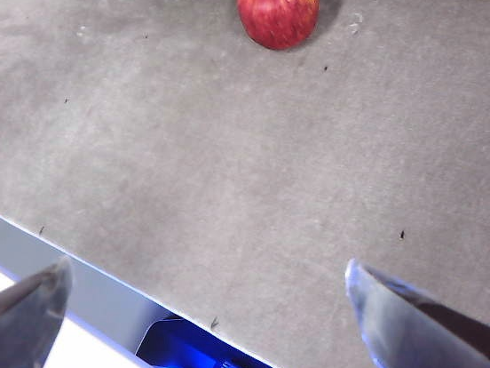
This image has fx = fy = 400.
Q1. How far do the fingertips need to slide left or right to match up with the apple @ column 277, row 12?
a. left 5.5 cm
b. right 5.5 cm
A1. b

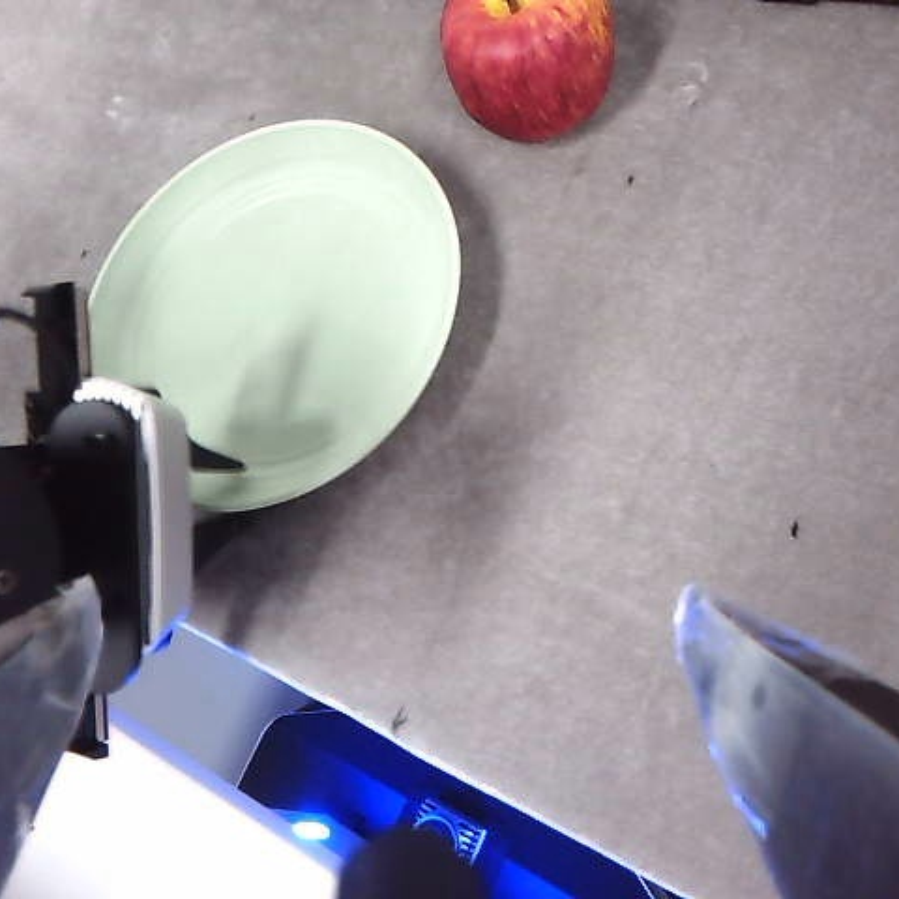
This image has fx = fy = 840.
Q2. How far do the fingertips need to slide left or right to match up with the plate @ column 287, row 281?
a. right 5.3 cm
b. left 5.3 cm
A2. b

